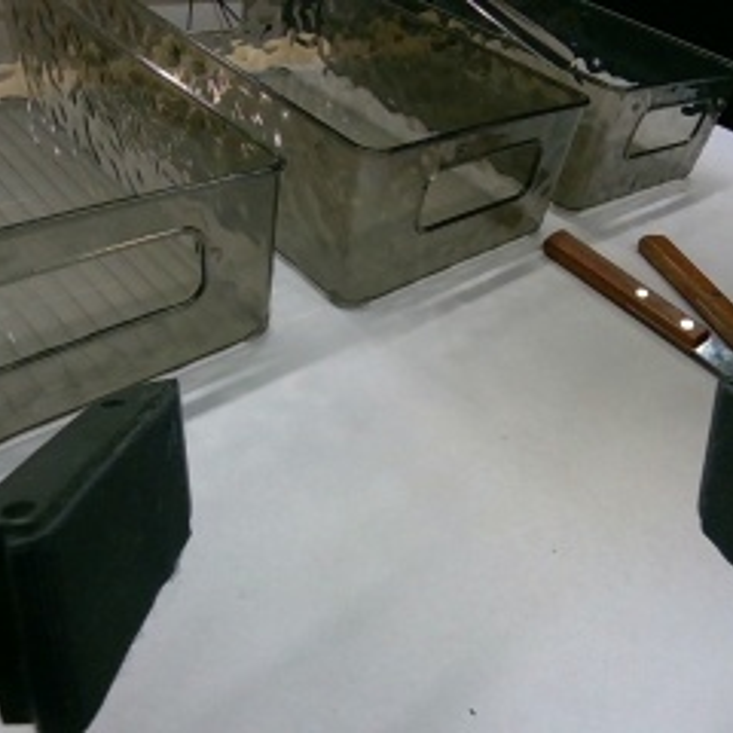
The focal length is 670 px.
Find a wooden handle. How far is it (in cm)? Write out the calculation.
Pixel: (566, 251)
Endpoints: (551, 239), (701, 344)
Size in the image = √((701 − 551)² + (344 − 239)²) = 183 px
Physical size ≈ 9.5 cm
Distance = focal length × physical size ÷ size in the image = 670 × 9.5 ÷ 183 = 34.8 cm
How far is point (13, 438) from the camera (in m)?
0.216
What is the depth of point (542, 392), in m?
0.279
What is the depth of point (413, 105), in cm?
43.7
